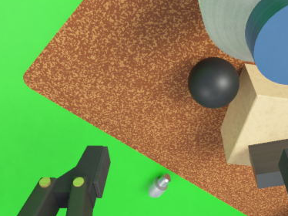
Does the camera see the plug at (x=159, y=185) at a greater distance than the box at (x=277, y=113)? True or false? true
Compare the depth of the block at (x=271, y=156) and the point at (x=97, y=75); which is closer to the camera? block at (x=271, y=156)
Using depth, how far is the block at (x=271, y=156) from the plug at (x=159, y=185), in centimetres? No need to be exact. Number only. 15
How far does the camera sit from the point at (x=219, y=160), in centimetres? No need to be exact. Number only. 30
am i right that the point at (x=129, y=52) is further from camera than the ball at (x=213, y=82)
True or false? true
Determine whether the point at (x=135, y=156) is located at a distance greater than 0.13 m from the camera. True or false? true
